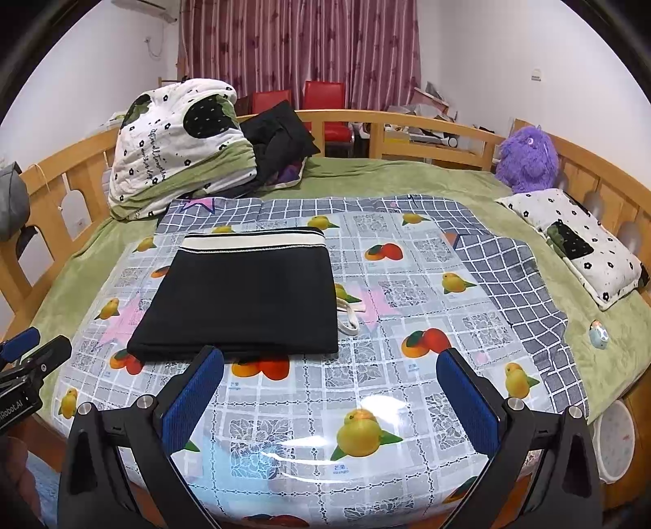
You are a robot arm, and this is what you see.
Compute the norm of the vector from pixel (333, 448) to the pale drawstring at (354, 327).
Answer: around 186 mm
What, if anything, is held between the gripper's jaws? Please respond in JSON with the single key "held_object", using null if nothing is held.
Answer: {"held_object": null}
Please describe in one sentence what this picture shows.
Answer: The picture shows a bed with a wooden railing, on which a folded black fabric item lies on a fruit-patterned sheet, with pillows, a purple plush toy and bundled bedding around it and open gripper jaws in the foreground.
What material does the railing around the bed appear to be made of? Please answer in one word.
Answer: Wood
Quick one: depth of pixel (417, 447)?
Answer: around 233 mm
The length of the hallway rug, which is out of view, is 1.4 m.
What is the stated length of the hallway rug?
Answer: The stated length of the hallway rug is 1.4 m.
